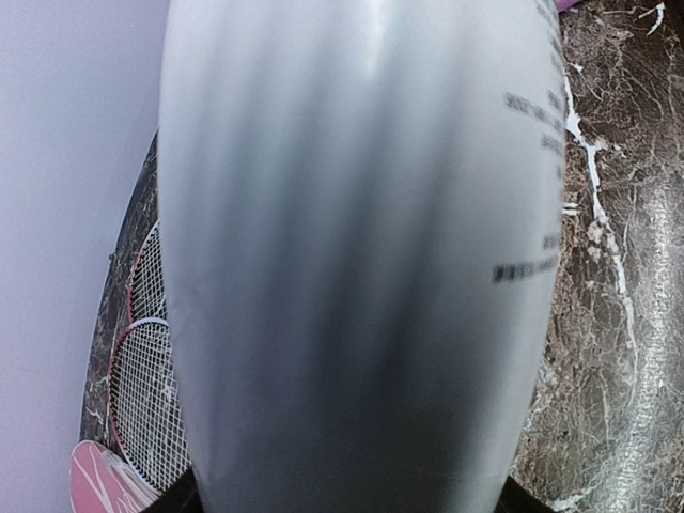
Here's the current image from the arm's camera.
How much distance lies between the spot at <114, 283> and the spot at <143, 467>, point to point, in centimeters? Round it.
27 cm
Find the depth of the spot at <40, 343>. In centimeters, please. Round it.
44 cm
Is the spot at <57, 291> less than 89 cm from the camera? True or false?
True
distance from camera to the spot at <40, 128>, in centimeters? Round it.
41 cm
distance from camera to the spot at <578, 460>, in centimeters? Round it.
16 cm
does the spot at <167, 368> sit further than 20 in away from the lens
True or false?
False
